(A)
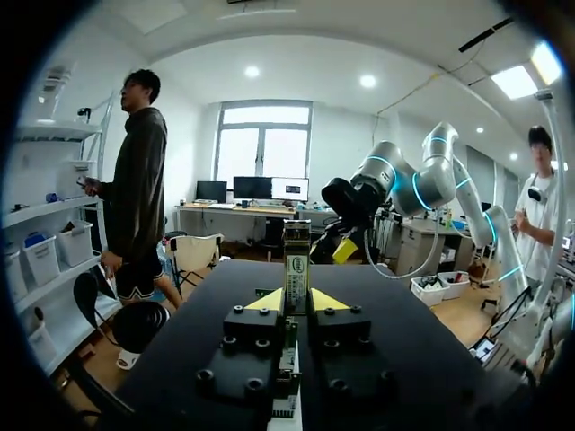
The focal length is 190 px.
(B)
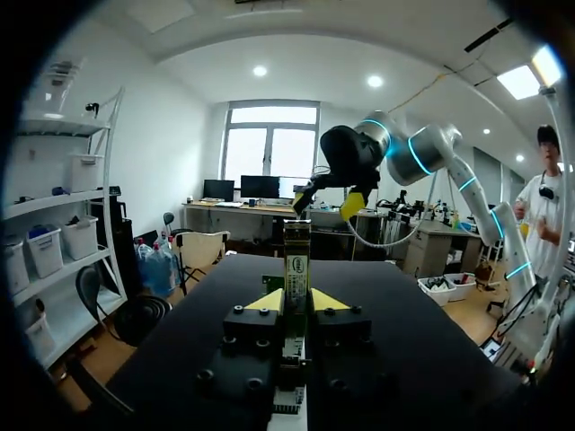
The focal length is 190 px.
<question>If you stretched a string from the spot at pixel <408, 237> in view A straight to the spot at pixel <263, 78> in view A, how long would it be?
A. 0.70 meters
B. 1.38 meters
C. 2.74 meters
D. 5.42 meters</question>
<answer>C</answer>
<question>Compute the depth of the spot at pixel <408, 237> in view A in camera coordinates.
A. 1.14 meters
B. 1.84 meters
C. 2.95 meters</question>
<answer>B</answer>
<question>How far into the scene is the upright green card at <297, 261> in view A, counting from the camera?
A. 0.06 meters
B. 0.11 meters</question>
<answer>B</answer>
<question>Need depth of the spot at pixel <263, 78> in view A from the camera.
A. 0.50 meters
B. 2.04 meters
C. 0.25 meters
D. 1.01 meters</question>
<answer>B</answer>
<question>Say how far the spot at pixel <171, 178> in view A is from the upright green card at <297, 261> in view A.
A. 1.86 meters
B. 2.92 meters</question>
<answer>B</answer>
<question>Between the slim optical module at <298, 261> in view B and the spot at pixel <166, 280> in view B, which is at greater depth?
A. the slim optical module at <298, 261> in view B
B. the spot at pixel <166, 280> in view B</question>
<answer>B</answer>
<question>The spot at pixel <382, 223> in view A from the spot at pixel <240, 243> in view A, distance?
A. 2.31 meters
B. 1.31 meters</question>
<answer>A</answer>
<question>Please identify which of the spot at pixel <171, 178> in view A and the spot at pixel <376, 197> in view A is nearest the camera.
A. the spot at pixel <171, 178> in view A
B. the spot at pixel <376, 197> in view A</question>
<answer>B</answer>
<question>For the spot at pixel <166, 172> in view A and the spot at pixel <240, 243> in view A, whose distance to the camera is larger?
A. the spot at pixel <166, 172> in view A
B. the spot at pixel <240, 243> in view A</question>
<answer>B</answer>
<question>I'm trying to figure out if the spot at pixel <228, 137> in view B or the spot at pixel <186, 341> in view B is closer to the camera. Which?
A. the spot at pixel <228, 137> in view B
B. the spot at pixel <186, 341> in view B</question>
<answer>B</answer>
